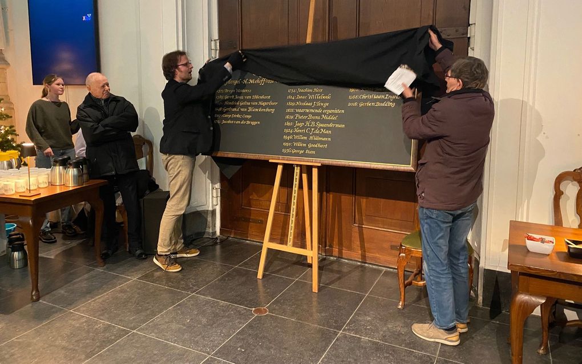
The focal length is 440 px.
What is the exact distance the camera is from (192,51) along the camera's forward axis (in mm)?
4359

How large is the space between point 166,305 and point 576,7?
3245 mm

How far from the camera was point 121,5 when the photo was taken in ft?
15.3

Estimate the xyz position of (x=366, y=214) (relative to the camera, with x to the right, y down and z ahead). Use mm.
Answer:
(660, 289, 3867)

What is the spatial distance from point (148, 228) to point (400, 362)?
2.60 meters

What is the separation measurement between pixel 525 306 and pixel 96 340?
2.38m

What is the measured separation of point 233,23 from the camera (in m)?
4.26

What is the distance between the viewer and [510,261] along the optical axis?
199 cm

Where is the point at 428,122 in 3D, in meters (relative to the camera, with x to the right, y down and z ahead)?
(0.76, -0.33, 2.43)

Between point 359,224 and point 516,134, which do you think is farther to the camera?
point 359,224

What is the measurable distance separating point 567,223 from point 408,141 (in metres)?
1.10

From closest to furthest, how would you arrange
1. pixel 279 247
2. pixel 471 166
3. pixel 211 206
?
pixel 471 166, pixel 279 247, pixel 211 206

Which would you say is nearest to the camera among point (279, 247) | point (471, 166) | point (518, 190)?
point (471, 166)

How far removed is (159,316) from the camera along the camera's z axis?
2.95 metres

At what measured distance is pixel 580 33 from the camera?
261cm

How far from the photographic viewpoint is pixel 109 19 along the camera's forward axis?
4.80m

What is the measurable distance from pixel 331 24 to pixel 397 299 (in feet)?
7.63

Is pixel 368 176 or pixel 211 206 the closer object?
pixel 368 176

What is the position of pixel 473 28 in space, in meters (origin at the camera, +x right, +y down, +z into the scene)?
(1.33, -1.12, 3.20)

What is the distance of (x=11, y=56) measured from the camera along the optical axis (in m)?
5.81

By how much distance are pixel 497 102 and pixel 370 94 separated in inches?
33.3

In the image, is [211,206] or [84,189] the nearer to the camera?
[84,189]

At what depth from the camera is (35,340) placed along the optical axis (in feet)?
8.72
